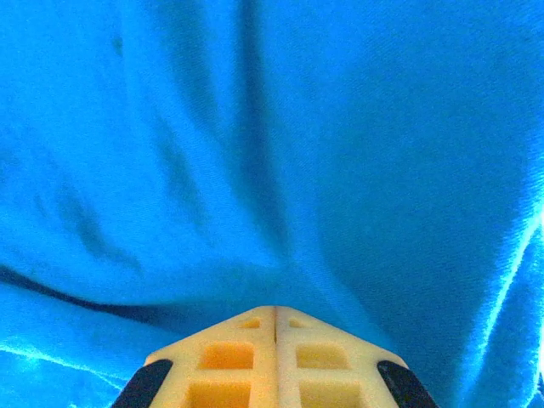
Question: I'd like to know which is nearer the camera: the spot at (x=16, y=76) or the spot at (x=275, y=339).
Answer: spot at (x=275, y=339)

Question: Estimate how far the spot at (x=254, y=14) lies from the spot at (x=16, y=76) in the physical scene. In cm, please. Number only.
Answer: 9.3

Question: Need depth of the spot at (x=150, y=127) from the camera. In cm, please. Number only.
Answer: 11.8

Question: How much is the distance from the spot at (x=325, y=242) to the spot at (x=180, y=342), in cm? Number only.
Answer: 5.8

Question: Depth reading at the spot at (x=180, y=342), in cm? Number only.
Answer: 7.1

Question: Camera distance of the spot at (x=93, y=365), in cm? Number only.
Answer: 12.9

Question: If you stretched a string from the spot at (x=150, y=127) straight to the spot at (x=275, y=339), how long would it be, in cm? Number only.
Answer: 8.4

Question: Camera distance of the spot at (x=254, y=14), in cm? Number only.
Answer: 9.7

